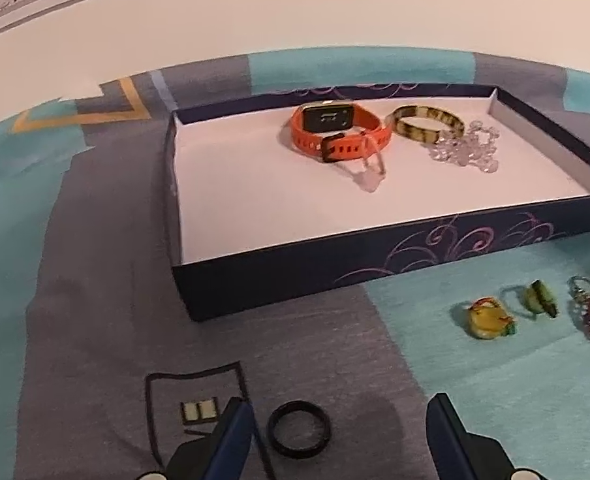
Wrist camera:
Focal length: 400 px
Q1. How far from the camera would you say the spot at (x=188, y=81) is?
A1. Approximately 0.350 metres.

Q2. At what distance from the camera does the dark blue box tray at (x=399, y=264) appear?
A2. Approximately 0.181 metres.

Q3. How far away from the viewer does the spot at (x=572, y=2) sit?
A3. Approximately 0.381 metres.

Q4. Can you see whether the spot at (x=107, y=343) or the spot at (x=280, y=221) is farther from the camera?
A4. The spot at (x=280, y=221).

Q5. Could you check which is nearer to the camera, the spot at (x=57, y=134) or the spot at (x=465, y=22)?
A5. The spot at (x=57, y=134).

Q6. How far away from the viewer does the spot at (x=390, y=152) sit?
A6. Approximately 0.279 metres.

